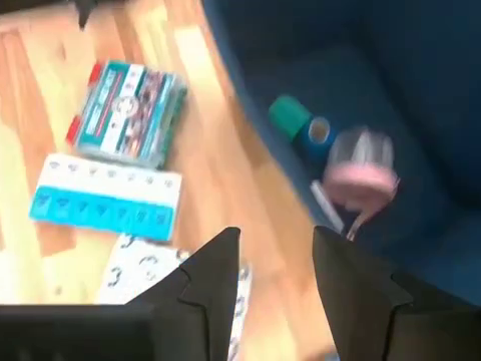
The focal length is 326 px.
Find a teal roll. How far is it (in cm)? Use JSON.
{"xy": [289, 113], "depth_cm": 48.9}
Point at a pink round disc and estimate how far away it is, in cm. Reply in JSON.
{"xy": [361, 176], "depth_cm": 42.2}
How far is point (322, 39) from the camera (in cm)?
52.5
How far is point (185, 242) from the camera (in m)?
0.455
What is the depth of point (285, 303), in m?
0.443
